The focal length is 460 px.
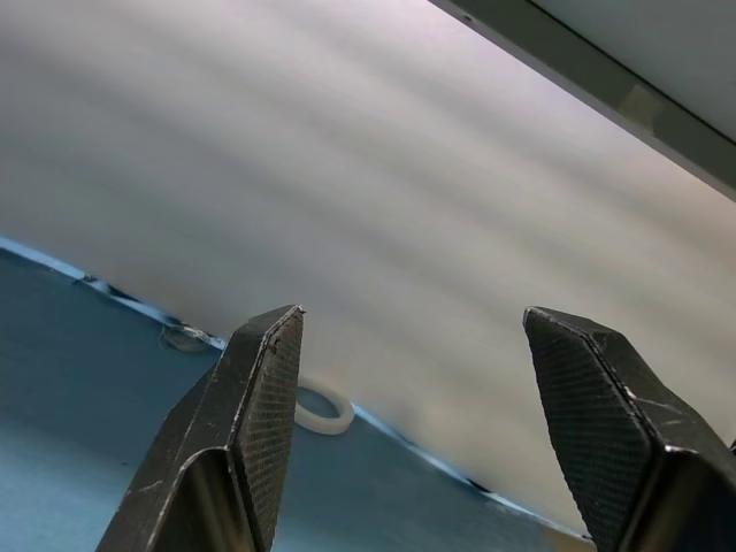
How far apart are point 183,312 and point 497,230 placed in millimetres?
382

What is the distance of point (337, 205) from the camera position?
0.519 meters

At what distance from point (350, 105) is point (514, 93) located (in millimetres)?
174

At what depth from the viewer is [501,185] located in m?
0.508

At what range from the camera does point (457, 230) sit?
20.72 inches

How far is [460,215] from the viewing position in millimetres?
521

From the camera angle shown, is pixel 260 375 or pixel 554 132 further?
pixel 554 132

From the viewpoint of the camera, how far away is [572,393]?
3.23 inches

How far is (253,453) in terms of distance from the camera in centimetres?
6.8

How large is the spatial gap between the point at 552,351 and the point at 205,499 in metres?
0.069

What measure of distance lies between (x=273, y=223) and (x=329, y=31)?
211 mm

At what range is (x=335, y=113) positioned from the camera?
0.488 metres

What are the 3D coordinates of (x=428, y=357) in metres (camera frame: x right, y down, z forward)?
(0.080, 0.096, 0.561)

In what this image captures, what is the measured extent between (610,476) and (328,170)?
0.471 m

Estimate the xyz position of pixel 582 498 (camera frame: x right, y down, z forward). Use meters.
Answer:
(0.037, 0.037, 0.077)

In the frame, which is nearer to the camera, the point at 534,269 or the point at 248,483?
the point at 248,483

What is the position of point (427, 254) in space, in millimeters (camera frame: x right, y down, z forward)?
(75, -29, 535)

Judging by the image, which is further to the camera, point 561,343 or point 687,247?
point 687,247

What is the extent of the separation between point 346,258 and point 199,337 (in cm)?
20.1

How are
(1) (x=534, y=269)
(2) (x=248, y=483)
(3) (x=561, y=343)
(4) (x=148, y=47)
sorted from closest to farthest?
(2) (x=248, y=483)
(3) (x=561, y=343)
(4) (x=148, y=47)
(1) (x=534, y=269)

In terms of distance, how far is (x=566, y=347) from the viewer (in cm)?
8.5

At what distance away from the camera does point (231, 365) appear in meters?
0.075

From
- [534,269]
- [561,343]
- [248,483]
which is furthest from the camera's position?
[534,269]
